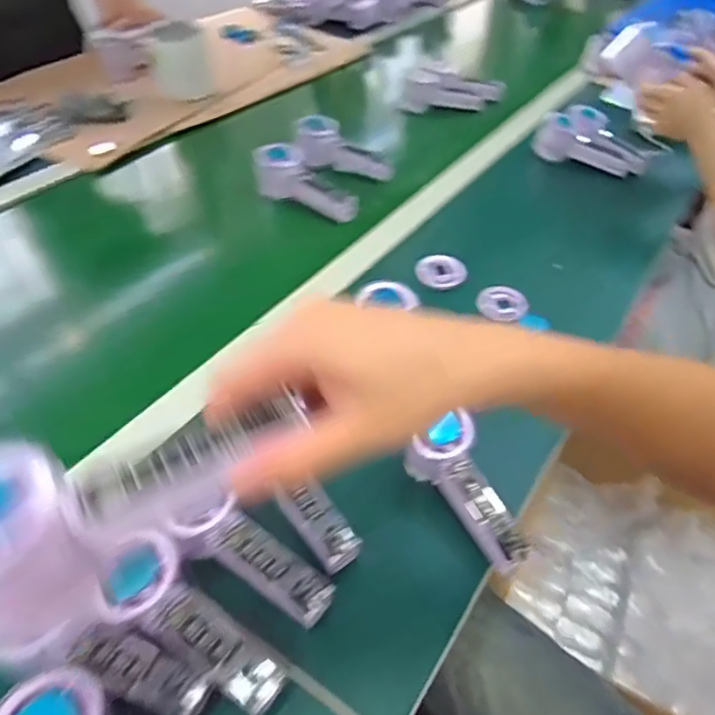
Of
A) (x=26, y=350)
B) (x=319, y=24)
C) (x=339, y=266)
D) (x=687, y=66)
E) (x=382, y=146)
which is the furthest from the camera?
(x=26, y=350)

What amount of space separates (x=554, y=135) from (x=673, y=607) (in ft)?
2.801

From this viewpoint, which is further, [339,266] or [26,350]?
[26,350]

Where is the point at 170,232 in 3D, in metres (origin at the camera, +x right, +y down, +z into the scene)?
(-0.707, -0.491, 2.267)

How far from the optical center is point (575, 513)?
1065 mm

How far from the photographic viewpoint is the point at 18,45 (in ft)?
3.813

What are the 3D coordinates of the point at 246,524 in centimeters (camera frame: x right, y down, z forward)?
(-7.8, 12.5, 42.8)

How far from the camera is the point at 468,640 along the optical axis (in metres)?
0.556

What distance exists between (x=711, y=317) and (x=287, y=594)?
2.506 ft

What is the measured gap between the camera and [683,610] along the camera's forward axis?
0.917 metres

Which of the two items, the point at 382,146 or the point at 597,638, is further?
the point at 382,146

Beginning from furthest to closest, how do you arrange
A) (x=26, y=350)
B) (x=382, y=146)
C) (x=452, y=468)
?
(x=26, y=350) > (x=382, y=146) > (x=452, y=468)

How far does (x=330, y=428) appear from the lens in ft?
0.799

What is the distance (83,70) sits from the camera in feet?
3.259

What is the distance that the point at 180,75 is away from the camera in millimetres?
940

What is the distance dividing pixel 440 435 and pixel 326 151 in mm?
535

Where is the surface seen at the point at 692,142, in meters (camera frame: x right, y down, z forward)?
(0.491, -0.314, 0.727)

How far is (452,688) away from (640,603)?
1.849 ft

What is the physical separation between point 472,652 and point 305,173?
2.018ft

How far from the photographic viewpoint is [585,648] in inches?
36.75

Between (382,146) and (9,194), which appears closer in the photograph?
(9,194)

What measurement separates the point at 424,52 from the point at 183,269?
1.294 meters

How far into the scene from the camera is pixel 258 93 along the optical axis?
1077mm
